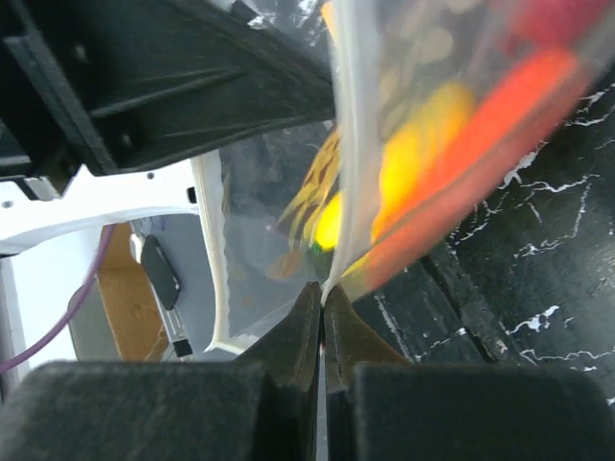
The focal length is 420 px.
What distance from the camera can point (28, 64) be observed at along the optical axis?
11.3 cm

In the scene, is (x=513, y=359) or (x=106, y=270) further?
(x=106, y=270)

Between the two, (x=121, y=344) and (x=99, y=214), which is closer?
(x=99, y=214)

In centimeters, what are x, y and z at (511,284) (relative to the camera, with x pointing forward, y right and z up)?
(30.4, 15.3, -4.1)

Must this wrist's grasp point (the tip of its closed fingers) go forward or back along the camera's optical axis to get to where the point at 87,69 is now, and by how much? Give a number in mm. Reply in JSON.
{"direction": "back", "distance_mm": 25}

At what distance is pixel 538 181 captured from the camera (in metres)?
0.284

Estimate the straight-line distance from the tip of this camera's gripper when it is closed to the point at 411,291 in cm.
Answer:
24.7

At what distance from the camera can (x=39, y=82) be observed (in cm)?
11.7

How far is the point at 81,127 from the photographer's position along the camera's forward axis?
128 mm

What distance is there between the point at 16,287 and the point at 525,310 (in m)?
2.242

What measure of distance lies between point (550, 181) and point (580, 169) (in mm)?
20

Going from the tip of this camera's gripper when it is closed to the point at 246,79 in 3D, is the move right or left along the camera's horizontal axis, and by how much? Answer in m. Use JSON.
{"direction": "left", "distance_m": 0.025}

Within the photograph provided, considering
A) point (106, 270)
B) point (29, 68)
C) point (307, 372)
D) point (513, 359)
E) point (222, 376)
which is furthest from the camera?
point (106, 270)

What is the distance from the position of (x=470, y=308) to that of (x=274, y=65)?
272 millimetres

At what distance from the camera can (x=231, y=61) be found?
0.435ft

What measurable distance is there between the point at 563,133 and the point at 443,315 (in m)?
0.171

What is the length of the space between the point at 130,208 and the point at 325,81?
26.0cm

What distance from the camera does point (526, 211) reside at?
0.292 metres

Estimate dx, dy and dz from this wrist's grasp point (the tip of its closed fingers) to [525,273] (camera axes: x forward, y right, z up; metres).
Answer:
(0.147, 0.154, -0.011)

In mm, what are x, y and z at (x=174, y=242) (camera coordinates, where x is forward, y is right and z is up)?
(766, -239, -22)

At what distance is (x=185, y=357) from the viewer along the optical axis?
2.482 feet

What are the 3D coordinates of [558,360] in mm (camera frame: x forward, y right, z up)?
(282, 177, -92)

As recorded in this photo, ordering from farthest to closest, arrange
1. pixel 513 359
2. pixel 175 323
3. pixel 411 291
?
pixel 175 323 → pixel 411 291 → pixel 513 359

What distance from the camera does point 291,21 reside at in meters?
0.477

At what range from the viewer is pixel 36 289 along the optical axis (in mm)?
1904

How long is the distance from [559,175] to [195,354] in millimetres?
643

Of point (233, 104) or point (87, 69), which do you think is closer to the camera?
point (87, 69)
